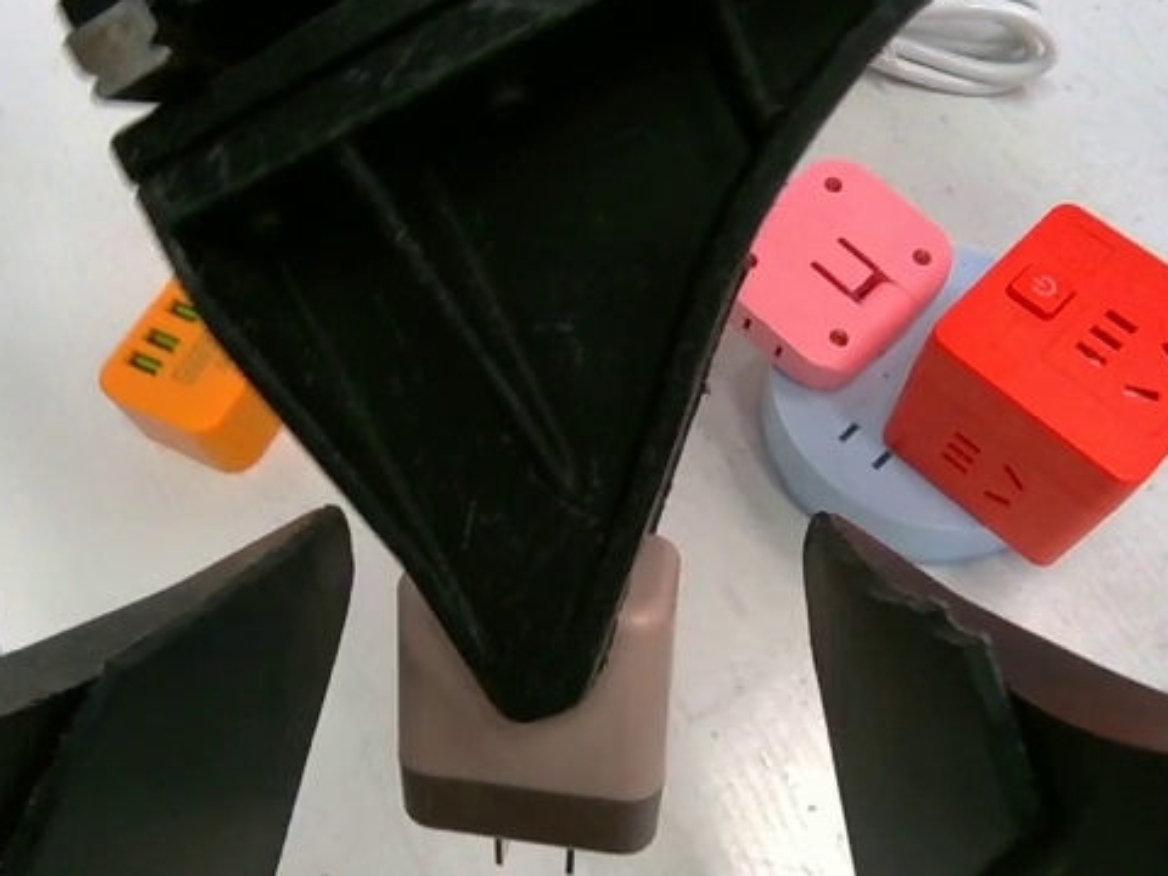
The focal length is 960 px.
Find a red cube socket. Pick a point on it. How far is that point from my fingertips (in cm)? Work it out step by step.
Where the fingertips would meet: pixel (573, 536), depth ≈ 14.9 cm
Red cube socket: pixel (1059, 380), depth ≈ 22.1 cm
Forward = object depth − fingertip depth = 22.1 − 14.9 = 7.2 cm
Right of the fingertips ≈ 11.0 cm
Down from the fingertips ≈ -2.8 cm
Distance = √(forward² + right² + down²) = √(7.2² + 11.0² + (-2.8)²) = 13.4 cm
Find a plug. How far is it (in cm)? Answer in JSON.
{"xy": [848, 259], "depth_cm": 28.9}
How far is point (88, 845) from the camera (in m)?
0.077
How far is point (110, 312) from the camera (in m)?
0.358
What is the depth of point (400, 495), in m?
0.112
